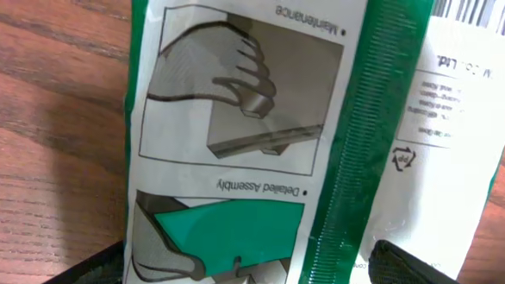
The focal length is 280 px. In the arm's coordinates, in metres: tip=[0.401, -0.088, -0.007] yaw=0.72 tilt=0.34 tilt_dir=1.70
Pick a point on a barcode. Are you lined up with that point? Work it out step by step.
Barcode: pixel (491, 14)
Spot straight below the gripper: (245, 254)
Offset right in the picture: about 0.082 m
Offset up in the picture: about 0.081 m
Picture right, in the arm's axes = (cos(yaw), sin(yaw)) = (cos(0.72), sin(0.72)) = (0.752, 0.659)
Picture up, in the arm's axes = (-sin(yaw), cos(yaw)) = (-0.659, 0.752)
Move = offset right * picture right + offset up * picture up = 0.082 * (0.752, 0.659) + 0.081 * (-0.659, 0.752) = (0.008, 0.115) m
New position = tip + move = (0.401, -0.088) + (0.008, 0.115) = (0.409, 0.027) m
Length of the move = sqrt(0.008^2 + 0.115^2) = 0.115 m
Lined up (within 0.02 m)? 0.115 >= 0.02, so no
